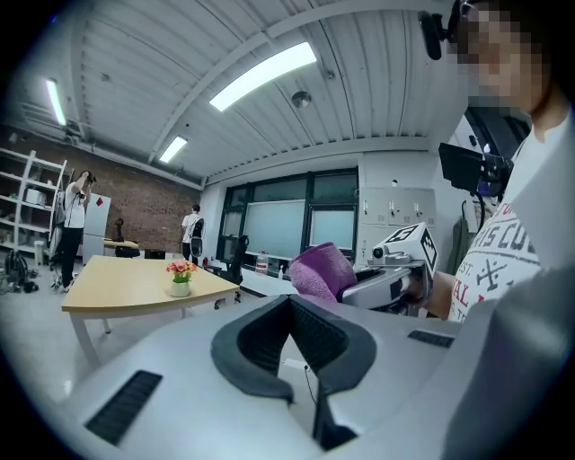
small white pot in view: Yes.
